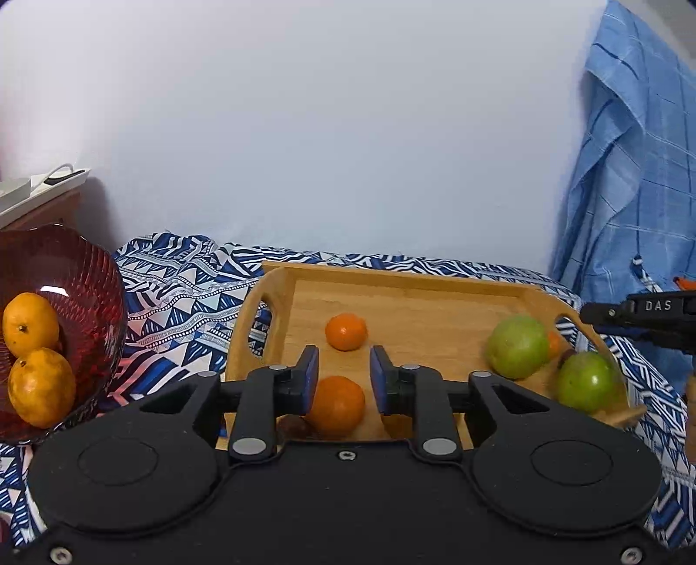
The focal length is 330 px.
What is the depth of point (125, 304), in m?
0.228
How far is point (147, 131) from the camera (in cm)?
41.9
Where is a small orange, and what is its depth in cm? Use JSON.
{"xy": [346, 330], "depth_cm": 26.8}
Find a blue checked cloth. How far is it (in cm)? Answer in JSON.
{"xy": [612, 203], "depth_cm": 46.0}
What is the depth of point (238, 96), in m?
0.423
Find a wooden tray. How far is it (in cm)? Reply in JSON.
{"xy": [431, 320], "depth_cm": 33.2}
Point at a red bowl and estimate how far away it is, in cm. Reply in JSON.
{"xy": [90, 318], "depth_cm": 22.1}
